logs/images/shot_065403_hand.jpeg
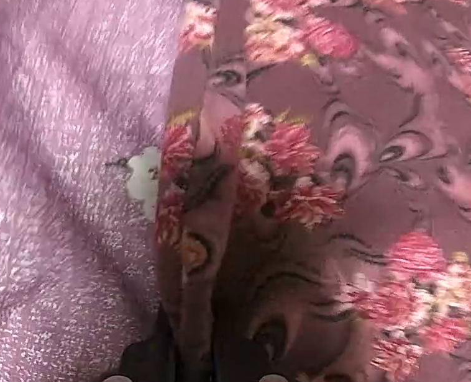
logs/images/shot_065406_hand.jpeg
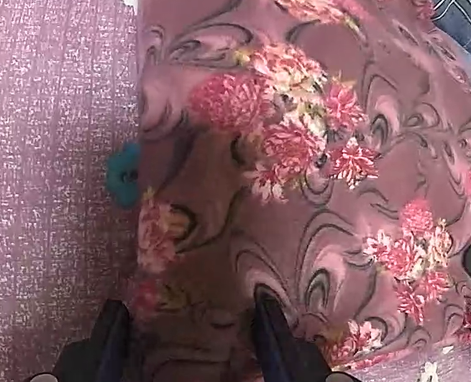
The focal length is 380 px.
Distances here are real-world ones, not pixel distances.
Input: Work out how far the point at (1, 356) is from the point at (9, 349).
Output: 0.003 metres
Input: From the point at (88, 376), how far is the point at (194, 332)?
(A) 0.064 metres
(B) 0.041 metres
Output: (B) 0.041 metres
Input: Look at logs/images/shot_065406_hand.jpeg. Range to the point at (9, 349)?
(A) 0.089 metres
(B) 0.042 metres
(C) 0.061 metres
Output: (A) 0.089 metres
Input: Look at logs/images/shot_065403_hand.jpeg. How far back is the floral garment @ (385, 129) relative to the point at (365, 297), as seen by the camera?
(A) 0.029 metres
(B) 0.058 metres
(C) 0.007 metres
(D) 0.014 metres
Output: (A) 0.029 metres
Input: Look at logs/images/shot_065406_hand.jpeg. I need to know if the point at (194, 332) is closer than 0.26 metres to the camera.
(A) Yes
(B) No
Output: (A) Yes
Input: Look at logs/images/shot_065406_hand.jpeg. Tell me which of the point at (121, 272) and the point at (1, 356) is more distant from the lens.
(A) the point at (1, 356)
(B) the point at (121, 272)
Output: (B) the point at (121, 272)
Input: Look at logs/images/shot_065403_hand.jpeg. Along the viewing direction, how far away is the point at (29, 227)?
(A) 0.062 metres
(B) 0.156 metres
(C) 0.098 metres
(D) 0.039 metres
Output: (C) 0.098 metres
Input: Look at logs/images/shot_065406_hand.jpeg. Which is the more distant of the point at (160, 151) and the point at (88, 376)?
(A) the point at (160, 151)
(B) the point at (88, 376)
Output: (A) the point at (160, 151)
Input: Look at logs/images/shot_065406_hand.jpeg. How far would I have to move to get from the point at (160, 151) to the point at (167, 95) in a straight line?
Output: 0.020 metres
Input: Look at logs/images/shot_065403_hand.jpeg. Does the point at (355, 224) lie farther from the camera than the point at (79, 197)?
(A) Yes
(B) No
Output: (A) Yes
